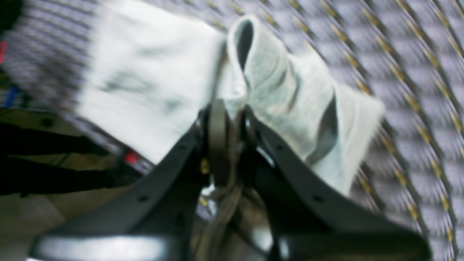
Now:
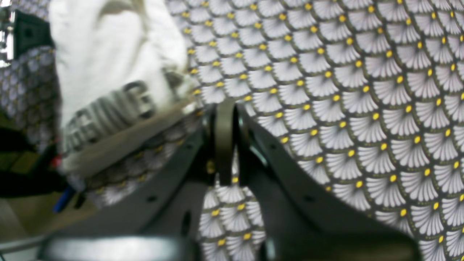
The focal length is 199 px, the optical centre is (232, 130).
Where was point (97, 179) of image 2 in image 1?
hidden
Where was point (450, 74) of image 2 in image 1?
out of view
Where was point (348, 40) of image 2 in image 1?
out of view
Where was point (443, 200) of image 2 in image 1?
out of view
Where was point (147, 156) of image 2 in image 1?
hidden
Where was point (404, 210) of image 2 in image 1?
out of view
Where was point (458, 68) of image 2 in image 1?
out of view
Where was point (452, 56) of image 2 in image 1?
out of view
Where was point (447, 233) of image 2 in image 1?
out of view
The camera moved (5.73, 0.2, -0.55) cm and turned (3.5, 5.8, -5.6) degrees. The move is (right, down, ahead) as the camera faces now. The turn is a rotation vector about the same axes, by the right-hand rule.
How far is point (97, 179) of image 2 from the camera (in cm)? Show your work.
Same point in image 1: hidden, so can't triangulate
Estimated depth ~ 24.1 cm
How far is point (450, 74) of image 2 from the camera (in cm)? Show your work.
Same point in image 1: out of view, so can't triangulate
Estimated depth ~ 18.0 cm
